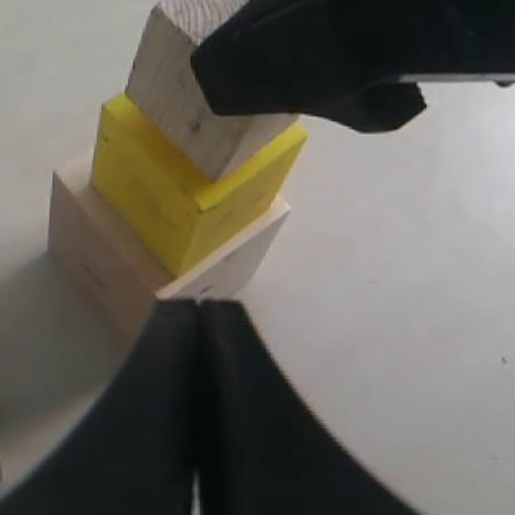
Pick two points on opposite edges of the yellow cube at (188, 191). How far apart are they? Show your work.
Actual size ≈ 7.9 cm
Edge pixels: (92, 175), (270, 205)
Size in the image = √((270 − 92)² + (205 − 175)²) = 181 px
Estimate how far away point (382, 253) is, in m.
0.463
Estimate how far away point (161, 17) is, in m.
0.268
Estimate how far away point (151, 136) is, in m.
0.309
